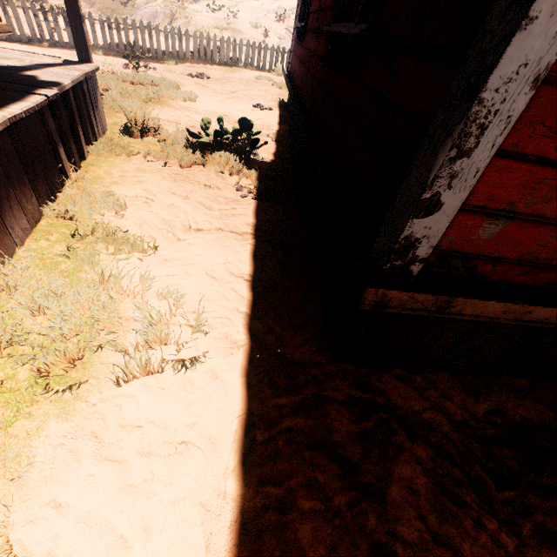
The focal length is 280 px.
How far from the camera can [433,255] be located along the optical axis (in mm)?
1276

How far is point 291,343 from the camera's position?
2119 mm

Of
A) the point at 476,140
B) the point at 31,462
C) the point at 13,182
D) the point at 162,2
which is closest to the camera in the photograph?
the point at 476,140

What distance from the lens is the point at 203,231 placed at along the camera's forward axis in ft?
9.82

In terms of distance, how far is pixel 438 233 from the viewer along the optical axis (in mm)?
1153

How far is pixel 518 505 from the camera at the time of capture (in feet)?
5.23

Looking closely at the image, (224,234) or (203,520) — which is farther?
(224,234)

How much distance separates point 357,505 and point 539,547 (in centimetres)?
99

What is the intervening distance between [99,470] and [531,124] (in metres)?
2.30

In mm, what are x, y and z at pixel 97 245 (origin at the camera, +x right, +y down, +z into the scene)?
(-1653, -297, 2537)

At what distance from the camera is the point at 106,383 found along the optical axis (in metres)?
1.68

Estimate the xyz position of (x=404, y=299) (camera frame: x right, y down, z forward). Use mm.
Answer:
(591, 100, 1309)

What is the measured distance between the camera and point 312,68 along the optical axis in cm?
369

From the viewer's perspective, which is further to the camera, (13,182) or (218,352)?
(13,182)

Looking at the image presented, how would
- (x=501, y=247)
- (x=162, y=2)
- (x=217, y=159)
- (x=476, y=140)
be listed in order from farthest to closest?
(x=162, y=2) > (x=217, y=159) > (x=501, y=247) > (x=476, y=140)

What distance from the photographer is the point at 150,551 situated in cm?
120

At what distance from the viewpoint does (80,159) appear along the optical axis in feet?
11.9

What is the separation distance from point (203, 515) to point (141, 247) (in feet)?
6.70

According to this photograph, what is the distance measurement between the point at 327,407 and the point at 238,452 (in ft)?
2.03

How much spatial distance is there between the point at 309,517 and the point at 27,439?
1.47 m

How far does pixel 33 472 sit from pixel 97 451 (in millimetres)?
259

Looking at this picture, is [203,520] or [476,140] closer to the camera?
[476,140]

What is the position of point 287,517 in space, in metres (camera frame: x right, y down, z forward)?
(0.04, 1.18, 1.37)
